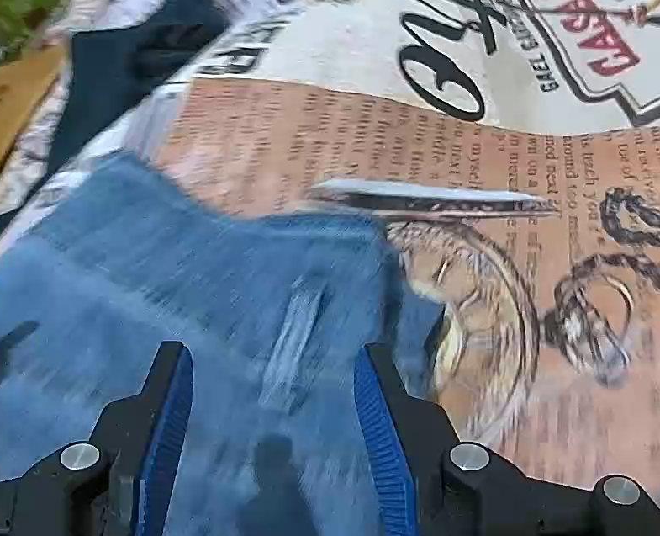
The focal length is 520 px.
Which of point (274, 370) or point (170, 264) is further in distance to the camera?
point (170, 264)

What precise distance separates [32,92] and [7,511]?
0.80 m

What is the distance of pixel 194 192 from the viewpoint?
0.28 m

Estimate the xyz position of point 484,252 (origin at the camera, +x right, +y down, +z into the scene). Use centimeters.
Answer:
(7.6, -0.7, 24.8)

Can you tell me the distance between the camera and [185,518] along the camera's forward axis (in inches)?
5.43

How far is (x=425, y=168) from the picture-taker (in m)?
0.28

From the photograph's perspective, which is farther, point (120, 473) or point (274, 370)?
point (274, 370)

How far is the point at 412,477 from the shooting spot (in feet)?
0.26

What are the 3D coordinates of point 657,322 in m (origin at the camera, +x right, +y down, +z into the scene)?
(0.139, 0.025, 0.187)

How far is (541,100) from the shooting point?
11.60 inches

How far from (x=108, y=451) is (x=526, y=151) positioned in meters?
0.27

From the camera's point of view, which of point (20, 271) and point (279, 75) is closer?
point (20, 271)

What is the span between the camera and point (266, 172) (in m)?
0.28

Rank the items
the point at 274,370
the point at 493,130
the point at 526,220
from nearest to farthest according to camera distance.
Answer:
the point at 274,370
the point at 526,220
the point at 493,130

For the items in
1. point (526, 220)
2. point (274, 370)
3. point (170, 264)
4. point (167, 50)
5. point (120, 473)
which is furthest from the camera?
point (167, 50)

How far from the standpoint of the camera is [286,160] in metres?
0.28

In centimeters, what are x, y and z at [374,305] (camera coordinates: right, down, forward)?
(1.6, 1.3, 18.4)

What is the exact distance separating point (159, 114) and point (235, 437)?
0.23 metres

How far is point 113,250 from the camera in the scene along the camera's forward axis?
19.9 centimetres

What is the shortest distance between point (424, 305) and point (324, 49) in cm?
18.0

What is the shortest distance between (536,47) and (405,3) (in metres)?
0.10

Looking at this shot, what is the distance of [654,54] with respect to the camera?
0.892 ft

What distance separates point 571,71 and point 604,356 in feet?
0.65
